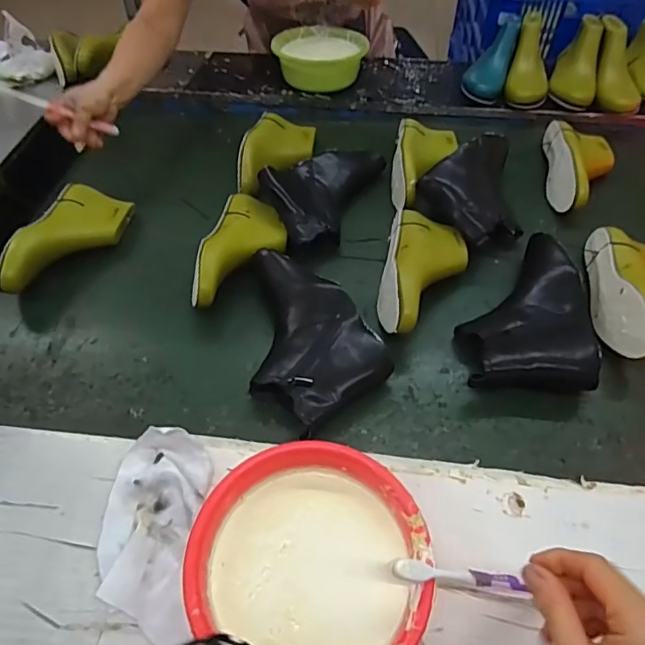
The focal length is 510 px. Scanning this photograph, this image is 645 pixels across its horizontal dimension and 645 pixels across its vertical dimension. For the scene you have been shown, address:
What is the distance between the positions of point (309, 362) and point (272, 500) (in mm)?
188

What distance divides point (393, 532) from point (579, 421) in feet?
0.946

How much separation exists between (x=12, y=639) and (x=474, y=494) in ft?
1.424

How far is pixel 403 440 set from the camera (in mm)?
584

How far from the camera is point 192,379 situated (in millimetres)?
652

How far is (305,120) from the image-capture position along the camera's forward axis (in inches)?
39.86

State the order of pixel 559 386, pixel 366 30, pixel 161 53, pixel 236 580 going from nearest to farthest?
pixel 236 580
pixel 559 386
pixel 161 53
pixel 366 30

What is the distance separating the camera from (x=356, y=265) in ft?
2.447

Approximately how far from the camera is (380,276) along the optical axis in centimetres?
72.6

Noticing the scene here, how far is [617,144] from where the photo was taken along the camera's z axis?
3.599 ft

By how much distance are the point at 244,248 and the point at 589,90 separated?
741mm

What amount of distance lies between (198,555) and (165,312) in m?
0.400

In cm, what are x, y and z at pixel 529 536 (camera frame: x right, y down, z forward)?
(19.2, 20.0, 47.9)

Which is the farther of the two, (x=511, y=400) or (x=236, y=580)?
(x=511, y=400)

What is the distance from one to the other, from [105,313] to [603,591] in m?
0.648

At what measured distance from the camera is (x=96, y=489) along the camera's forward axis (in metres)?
0.506

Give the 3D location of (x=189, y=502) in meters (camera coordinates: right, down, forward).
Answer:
(-0.123, 0.167, 0.477)

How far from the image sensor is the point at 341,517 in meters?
0.458

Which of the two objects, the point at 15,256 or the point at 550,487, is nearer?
the point at 550,487

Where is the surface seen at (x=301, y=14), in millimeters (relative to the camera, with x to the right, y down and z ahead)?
(-45, -672, 1124)

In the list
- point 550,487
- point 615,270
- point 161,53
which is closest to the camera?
point 550,487

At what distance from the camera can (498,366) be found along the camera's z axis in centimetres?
59.0

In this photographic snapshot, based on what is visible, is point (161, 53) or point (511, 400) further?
point (161, 53)
